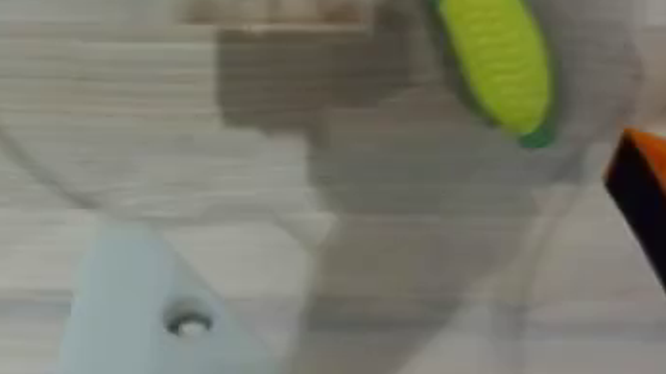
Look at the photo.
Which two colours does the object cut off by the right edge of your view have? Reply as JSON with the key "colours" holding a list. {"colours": ["black", "orange"]}
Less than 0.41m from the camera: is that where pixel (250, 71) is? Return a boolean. true
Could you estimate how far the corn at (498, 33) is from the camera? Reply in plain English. From the lens, the corn at (498, 33) is about 0.295m away.
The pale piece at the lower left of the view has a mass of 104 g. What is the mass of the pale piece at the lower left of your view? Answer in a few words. 104 g
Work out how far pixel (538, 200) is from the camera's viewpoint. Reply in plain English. Measured from the camera, pixel (538, 200) is 0.341m away.
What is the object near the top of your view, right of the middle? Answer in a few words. a toy corn cob
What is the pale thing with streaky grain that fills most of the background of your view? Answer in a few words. a wooden surface
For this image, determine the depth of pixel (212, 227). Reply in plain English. Seen from the camera, pixel (212, 227) lies at a depth of 0.341m.
